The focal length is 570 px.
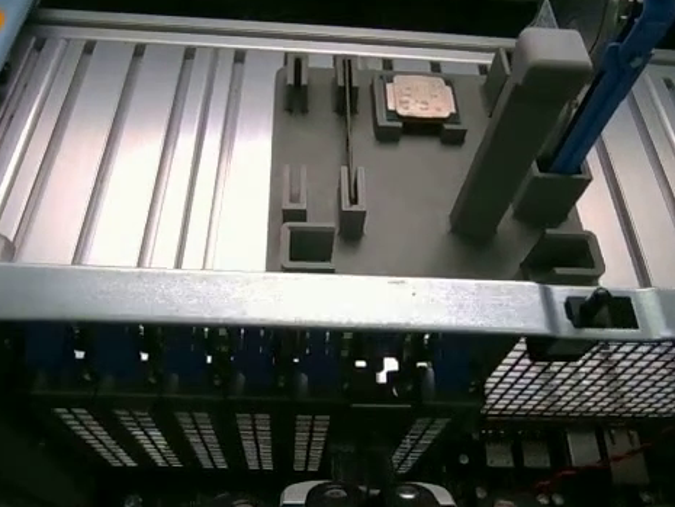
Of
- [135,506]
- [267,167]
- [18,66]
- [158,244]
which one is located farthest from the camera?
[18,66]

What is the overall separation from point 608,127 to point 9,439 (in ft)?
1.484

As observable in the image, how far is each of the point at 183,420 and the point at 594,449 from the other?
0.185m

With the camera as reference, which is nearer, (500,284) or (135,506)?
(500,284)

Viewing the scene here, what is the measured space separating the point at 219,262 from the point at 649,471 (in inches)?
10.29

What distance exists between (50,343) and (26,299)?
2.7 centimetres

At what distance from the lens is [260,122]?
0.429m

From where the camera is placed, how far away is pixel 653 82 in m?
0.491

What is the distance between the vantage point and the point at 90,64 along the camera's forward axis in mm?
454

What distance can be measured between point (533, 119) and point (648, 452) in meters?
0.176

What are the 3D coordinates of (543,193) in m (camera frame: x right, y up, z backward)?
(0.133, 0.038, -0.371)

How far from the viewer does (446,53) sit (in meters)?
0.493

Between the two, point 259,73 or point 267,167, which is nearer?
point 267,167

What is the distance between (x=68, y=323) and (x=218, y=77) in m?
0.350

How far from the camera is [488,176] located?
0.332 meters

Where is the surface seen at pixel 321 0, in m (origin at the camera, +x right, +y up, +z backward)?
(-0.044, 0.696, -1.581)

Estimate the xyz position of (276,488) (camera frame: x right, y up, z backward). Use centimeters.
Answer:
(-2.9, -11.2, -26.8)

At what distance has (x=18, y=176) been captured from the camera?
0.381 metres

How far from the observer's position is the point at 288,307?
5.88 inches

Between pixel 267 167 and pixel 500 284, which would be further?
pixel 267 167

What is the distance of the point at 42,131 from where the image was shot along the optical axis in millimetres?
407

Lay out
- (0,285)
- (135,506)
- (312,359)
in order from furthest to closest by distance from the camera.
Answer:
(135,506), (312,359), (0,285)

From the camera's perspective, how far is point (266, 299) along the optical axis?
150 millimetres
